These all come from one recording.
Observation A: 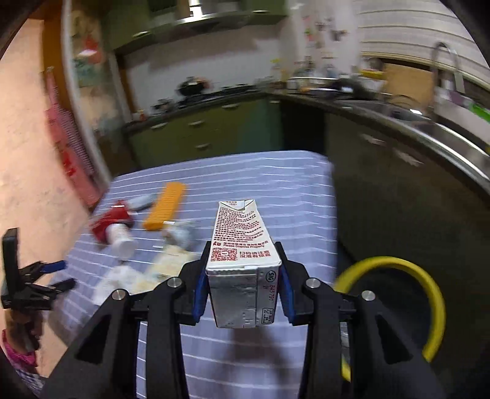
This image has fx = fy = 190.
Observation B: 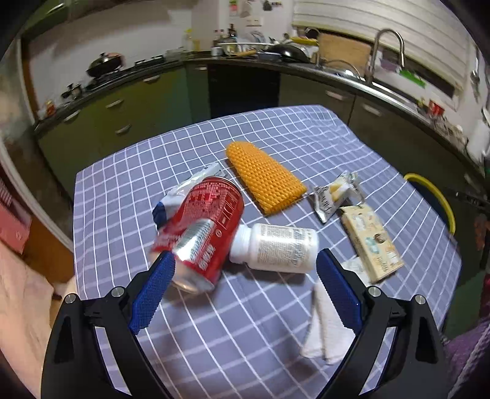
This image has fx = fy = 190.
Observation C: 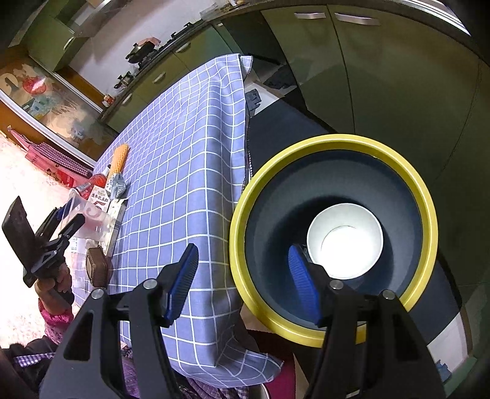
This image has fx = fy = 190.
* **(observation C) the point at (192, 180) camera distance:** 22.5 cm
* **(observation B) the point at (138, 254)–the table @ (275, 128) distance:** 35.5 cm
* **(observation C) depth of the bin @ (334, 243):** 29.7 cm
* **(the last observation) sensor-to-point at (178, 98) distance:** 37.8 cm
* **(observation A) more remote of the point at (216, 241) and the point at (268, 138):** the point at (268, 138)
